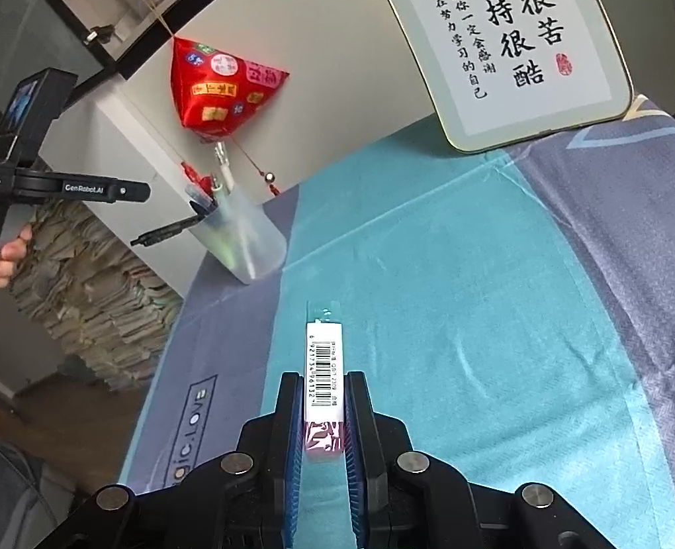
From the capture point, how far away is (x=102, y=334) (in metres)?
1.340

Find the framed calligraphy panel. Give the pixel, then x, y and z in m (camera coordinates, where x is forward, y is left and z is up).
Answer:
[507, 18], at (0.290, -0.154, 0.228)

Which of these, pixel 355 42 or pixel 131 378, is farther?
pixel 131 378

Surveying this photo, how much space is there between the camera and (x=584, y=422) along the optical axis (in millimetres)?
161

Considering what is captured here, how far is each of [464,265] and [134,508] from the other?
262mm

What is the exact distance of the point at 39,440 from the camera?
6.169 feet

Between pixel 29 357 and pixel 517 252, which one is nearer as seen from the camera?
pixel 517 252

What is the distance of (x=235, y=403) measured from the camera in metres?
0.321

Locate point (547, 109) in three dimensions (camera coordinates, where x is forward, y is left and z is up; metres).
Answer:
(0.310, -0.190, 0.147)

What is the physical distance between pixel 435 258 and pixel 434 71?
0.188m

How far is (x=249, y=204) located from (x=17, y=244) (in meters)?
0.237

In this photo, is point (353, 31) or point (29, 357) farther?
point (29, 357)

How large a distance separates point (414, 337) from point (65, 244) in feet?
3.802

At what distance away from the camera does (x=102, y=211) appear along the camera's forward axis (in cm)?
81.0

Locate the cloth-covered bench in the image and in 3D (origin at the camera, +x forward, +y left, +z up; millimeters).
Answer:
(457,290), at (273, -83, -11)

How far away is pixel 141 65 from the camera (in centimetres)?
64.9

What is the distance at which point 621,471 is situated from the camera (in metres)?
0.135

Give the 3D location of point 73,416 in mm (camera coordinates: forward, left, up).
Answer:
(1785, 1428, -776)

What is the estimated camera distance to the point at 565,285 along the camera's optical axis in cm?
22.2
